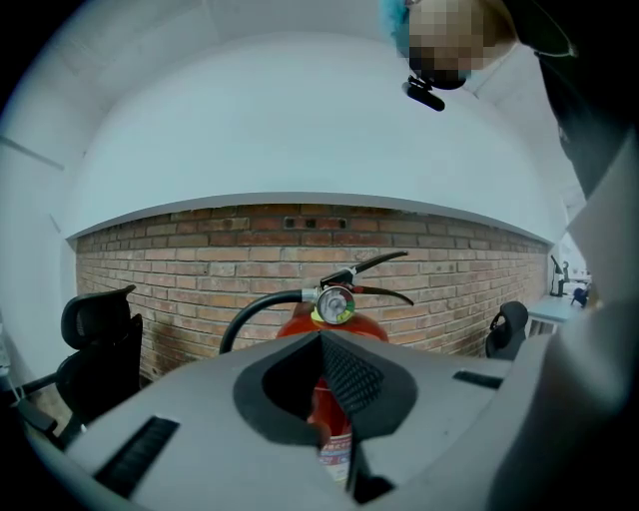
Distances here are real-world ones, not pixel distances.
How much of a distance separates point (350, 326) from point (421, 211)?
570 millimetres

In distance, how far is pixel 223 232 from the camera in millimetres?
526

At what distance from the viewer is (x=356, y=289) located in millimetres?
147

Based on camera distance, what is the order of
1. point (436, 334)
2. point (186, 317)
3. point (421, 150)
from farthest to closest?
point (436, 334)
point (186, 317)
point (421, 150)

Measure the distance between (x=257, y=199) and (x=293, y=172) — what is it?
0.471ft

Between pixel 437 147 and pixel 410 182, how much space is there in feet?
0.892

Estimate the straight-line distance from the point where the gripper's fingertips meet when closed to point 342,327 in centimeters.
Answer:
4.3

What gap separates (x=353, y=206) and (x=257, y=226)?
37.7 cm

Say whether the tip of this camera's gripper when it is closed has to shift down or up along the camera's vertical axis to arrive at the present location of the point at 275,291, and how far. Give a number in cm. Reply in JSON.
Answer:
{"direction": "down", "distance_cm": 7.6}

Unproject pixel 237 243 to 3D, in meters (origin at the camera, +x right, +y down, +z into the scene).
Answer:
(-0.307, -0.050, 0.527)

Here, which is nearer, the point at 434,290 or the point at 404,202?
the point at 404,202

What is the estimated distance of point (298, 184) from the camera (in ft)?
1.321

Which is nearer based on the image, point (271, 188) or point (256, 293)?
point (271, 188)

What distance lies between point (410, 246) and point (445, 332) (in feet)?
1.564

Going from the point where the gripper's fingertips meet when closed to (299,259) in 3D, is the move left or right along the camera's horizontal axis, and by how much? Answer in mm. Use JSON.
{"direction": "left", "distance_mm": 78}

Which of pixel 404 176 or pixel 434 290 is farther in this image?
pixel 434 290

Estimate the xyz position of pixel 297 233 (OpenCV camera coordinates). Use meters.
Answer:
(-0.079, -0.085, 0.543)

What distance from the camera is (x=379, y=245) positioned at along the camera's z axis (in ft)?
1.837

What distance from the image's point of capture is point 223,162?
388mm

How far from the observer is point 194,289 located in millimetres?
505

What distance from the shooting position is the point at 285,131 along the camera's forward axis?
0.401 meters

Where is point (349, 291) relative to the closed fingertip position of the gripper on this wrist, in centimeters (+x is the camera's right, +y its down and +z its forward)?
(2.3, -1.8, 3.4)

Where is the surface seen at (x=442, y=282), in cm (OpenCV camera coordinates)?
(56.6, 12.2, 56.9)

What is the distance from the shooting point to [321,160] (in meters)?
0.407

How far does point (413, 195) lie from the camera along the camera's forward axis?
1.391ft

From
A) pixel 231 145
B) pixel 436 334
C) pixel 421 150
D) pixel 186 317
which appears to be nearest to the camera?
pixel 231 145

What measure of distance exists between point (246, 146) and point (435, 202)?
66.0 centimetres
